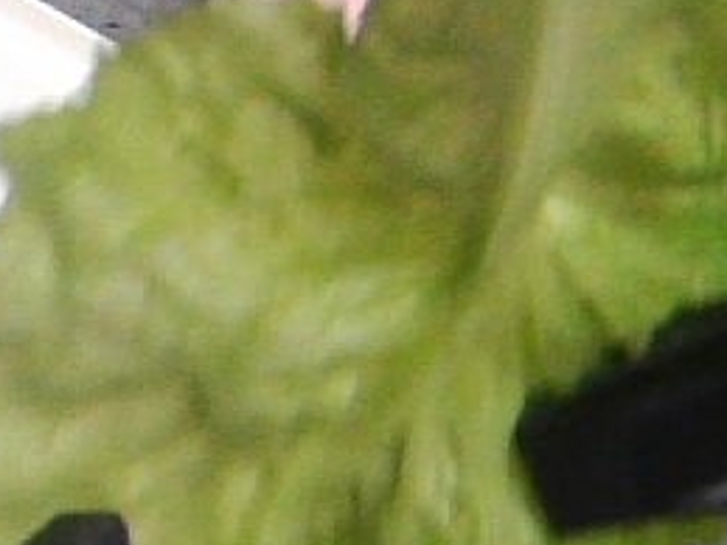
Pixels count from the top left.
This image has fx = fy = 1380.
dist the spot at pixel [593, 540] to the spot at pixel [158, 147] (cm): 7.6
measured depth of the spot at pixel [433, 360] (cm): 17.7
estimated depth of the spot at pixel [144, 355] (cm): 17.0
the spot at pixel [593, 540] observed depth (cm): 18.4
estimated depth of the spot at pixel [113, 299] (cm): 16.8
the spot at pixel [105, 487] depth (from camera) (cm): 17.6
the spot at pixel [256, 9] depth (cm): 18.2
